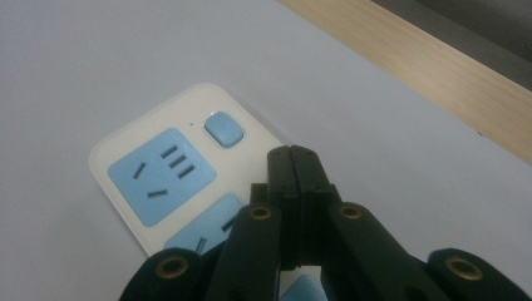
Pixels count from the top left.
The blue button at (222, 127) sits 13 centimetres from the camera.
